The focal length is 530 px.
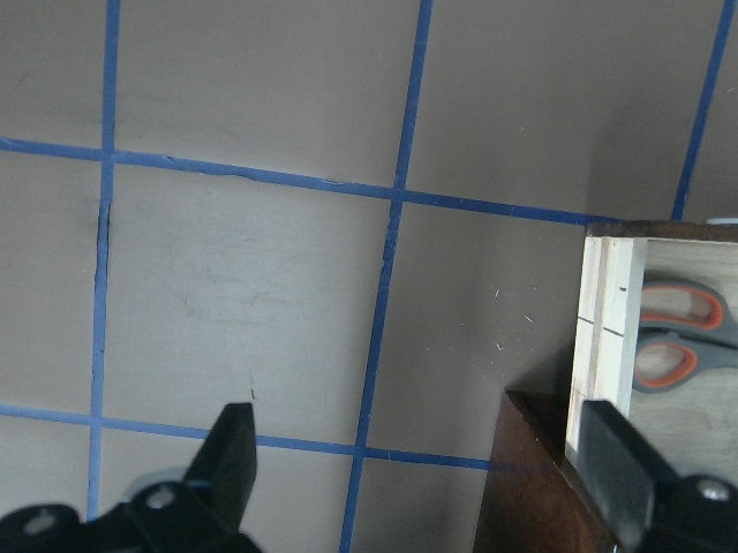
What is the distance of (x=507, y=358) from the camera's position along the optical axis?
472mm

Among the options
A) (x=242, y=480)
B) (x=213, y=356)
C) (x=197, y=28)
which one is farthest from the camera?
(x=213, y=356)

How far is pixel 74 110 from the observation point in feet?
1.401

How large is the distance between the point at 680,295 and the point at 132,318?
0.446 meters

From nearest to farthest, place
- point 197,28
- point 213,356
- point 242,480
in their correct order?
1. point 242,480
2. point 197,28
3. point 213,356

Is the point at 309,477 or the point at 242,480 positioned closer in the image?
the point at 242,480

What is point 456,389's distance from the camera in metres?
0.475

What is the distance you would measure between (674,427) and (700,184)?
207 mm

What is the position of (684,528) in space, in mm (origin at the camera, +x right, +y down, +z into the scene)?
(53, 43, 90)

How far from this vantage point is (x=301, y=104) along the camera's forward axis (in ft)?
1.419

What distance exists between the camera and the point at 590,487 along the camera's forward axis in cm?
12.7

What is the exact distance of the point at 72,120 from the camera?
1.405 ft

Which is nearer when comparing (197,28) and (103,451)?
(197,28)

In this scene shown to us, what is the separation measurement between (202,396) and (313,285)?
139mm

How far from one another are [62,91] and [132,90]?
55 mm

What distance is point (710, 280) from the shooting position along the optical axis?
410 millimetres

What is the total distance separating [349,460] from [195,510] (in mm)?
410

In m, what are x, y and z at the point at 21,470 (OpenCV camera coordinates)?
(-0.314, 0.174, 0.471)

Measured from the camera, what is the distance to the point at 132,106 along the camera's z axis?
0.428 meters

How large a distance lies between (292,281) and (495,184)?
0.625ft

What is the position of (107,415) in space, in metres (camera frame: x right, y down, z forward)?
(-0.233, 0.123, 0.467)

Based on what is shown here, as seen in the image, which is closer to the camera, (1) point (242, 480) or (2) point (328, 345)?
(1) point (242, 480)

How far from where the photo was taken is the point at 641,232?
32.0 cm
